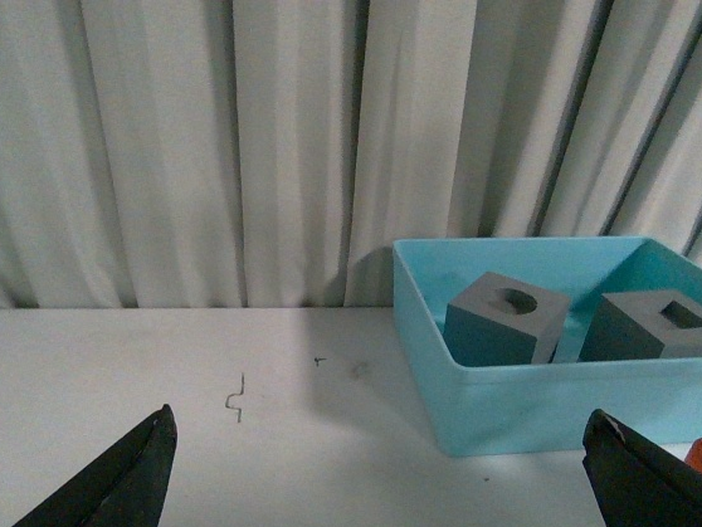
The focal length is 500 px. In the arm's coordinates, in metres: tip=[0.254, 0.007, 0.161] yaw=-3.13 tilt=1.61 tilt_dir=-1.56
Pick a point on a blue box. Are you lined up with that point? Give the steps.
Blue box: at (526, 403)
Where the gripper would land if it went straight down: below the picture
Error right in the picture ≈ 0.157 m
Error up in the picture ≈ 0.231 m
Picture right, in the arm's axes = (cos(yaw), sin(yaw)) = (cos(-3.13), sin(-3.13)) = (-1.000, -0.012)
Picture up, in the arm's axes = (-sin(yaw), cos(yaw)) = (0.012, -1.000)
Move = error right × picture right + error up × picture up = 0.157 × (-1.000, -0.012) + 0.231 × (0.012, -1.000) = (-0.154, -0.233) m
Target = tip + move = (0.254, 0.007) + (-0.154, -0.233) = (0.100, -0.226) m
Distance to move = √((-0.154)² + (-0.233)²) = 0.279 m
Lined up (within 0.02 m)? 0.279 ≥ 0.02, so no
